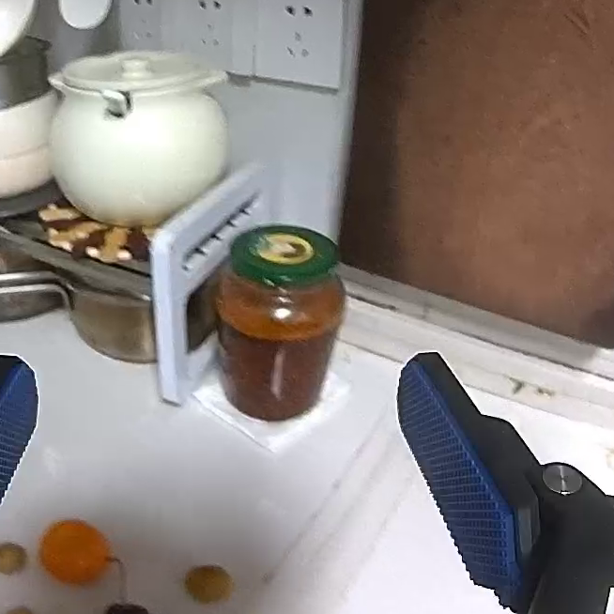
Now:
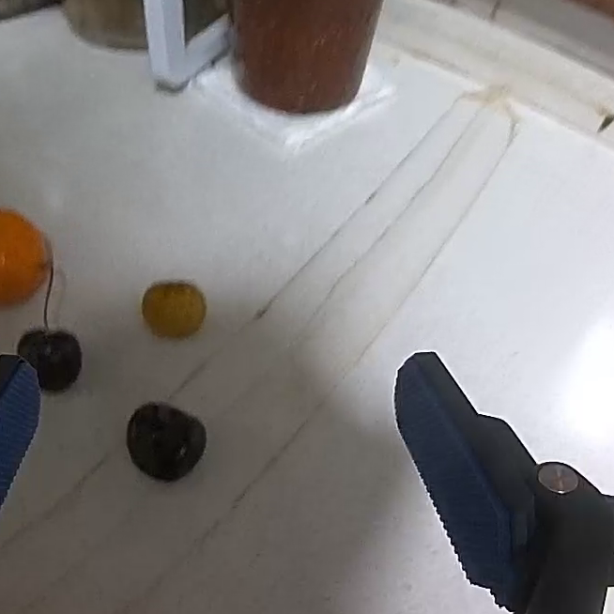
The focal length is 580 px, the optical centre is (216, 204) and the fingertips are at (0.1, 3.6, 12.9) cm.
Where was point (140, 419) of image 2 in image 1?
out of view
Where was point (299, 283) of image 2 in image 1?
[293, 555]
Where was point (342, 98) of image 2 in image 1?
[309, 405]
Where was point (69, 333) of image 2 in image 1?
[139, 606]
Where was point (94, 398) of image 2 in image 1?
out of view
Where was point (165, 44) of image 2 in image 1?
[173, 376]
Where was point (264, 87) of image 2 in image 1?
[249, 404]
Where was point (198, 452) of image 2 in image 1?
out of view
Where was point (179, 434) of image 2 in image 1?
out of view
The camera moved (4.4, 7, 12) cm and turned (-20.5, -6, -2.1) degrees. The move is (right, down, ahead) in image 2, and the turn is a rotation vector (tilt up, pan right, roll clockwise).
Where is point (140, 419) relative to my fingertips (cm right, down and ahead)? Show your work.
Match in image 1: out of view, so can't triangulate
Depth by eye ≈ 20.6 cm
Right of the camera ≈ -2.9 cm
Down from the camera ≈ 8.1 cm
Offset = (right, down, depth) - fingertips = (-2.9, 8.1, 20.6) - (0.1, 3.6, 12.9) = (-3.0, 4.5, 7.7) cm
Between the fingers? no
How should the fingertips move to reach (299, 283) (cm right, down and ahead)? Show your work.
Match in image 1: (293, 555)
Lens distortion: too large to triangulate
Depth by eye ≈ 27.4 cm
Right of the camera = (x - centre x) * depth / focal length = (299 - 216) * 27.4 / 580 = 3.9 cm
Down from the camera = (y - centre y) * depth / focal length = (283 - 204) * 27.4 / 580 = 3.7 cm
Offset = (right, down, depth) - fingertips = (3.9, 3.7, 27.4) - (0.1, 3.6, 12.9) = (3.8, 0.1, 14.5) cm
Between the fingers? no
